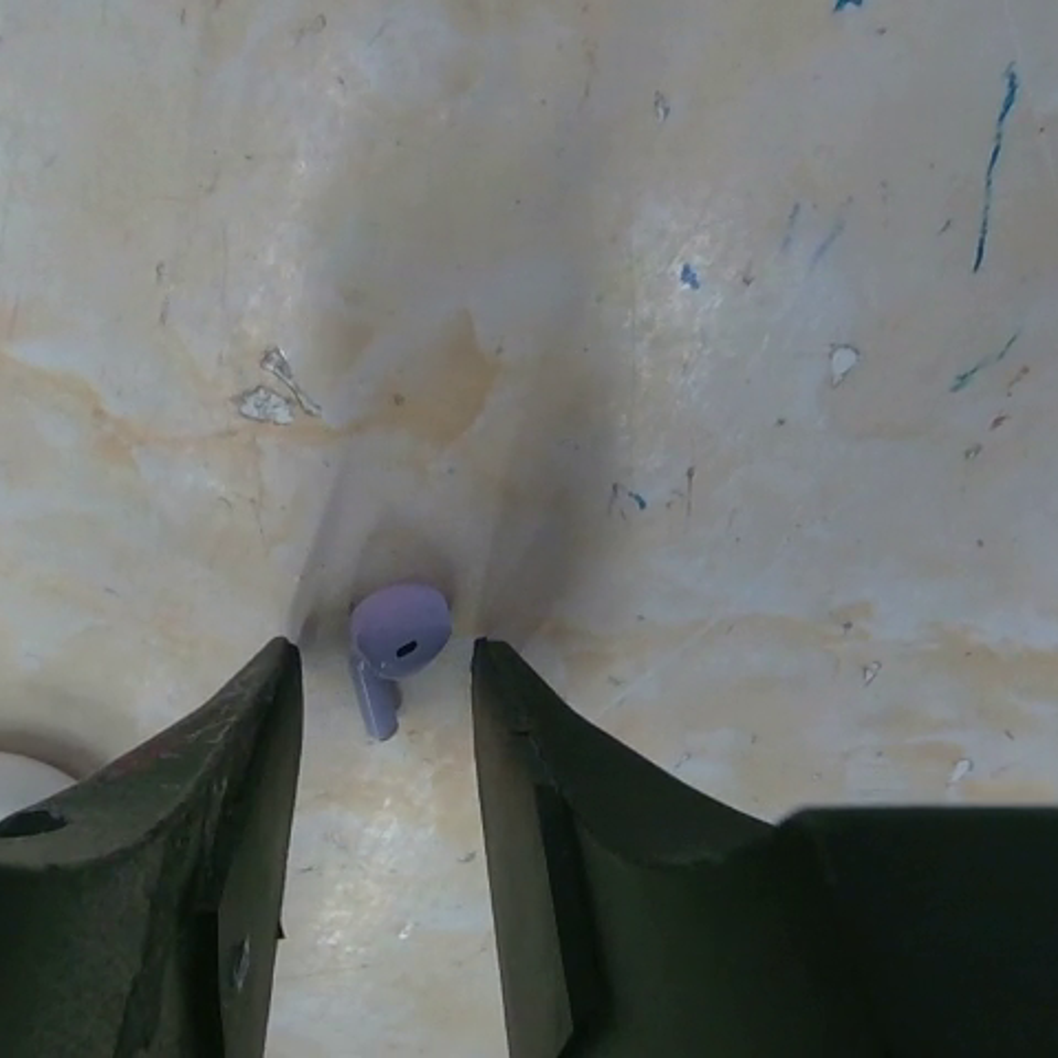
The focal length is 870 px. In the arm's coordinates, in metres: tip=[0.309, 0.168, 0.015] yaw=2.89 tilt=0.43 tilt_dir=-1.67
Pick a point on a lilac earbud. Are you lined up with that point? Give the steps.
Lilac earbud: pixel (402, 627)
Going straight down, the gripper lands at: (392, 653)
Gap right in the image ≈ 0.002 m
Gap up in the image ≈ 0.007 m
Image right, in the arm's axes = (cos(yaw), sin(yaw)) = (cos(2.89), sin(2.89)) = (-0.969, 0.249)
Image up, in the arm's axes = (-sin(yaw), cos(yaw)) = (-0.249, -0.969)
Move = gap right × image right + gap up × image up = 0.002 × (-0.969, 0.249) + 0.007 × (-0.249, -0.969) = (-0.004, -0.006) m
Goal = tip + move = (0.309, 0.168) + (-0.004, -0.006) = (0.305, 0.162) m
Length of the move = √((-0.004)² + (-0.006)²) = 0.007 m
Lined up (within 0.02 m)? 0.007 < 0.02, so yes
